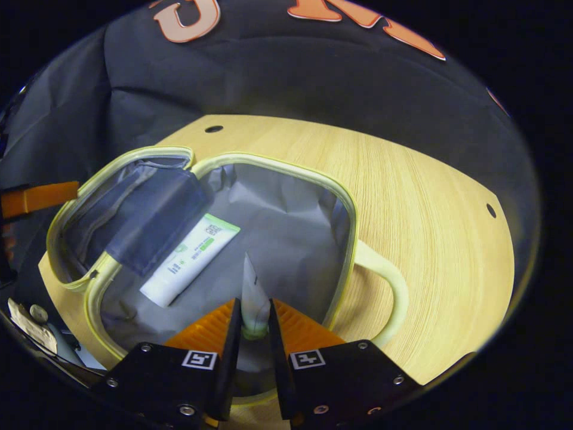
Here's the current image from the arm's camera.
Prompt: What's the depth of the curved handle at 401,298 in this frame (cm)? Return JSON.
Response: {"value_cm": 13.4}

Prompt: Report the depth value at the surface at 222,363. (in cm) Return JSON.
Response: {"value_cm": 5.4}

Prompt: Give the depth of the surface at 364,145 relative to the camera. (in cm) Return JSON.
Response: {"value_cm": 41.3}

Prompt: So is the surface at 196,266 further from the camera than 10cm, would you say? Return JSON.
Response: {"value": true}

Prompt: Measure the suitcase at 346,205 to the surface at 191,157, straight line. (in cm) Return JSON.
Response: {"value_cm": 21.7}

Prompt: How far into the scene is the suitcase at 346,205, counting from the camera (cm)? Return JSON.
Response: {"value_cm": 20.6}

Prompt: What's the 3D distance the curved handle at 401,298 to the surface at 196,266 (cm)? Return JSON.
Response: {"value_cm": 21.1}

